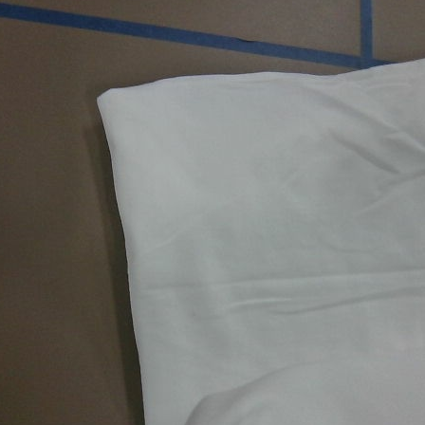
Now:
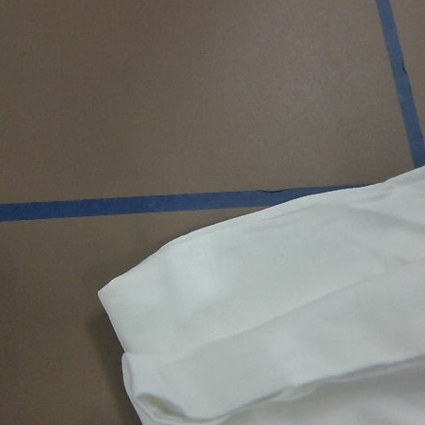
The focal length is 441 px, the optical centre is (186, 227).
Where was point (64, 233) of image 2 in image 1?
[75, 40]
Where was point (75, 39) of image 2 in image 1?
out of view
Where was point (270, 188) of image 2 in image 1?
[245, 38]
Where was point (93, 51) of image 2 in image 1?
out of view
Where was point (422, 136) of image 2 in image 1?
[372, 23]
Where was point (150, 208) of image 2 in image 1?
[147, 34]
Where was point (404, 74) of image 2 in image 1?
out of view
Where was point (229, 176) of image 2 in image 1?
[213, 22]
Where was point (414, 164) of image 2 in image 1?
[360, 43]
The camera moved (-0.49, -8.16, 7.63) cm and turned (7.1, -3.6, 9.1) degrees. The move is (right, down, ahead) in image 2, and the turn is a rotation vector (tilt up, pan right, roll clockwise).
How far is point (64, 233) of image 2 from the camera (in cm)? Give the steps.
Same point in image 1: (75, 40)
Lens distortion: small
Corrected for the turn = (75, 40) rotated by (-7.1, 3.6, -9.1) degrees = (86, 120)
Parallax in y = 120 - 233 = -113 px
Pixels from centre = 120 - 227 = -107 px
Depth = (focal length * move down - pixels from centre * move ahead) / parallax = (441 * (-8.16) - (-107) * 7.63) / (-113) = (-3598.56 - (-816.41)) / (-113) = -2782.15 / (-113) = 24.6 cm
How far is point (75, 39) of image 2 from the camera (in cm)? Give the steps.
Same point in image 1: out of view, so can't triangulate
Depth: about 27.5 cm
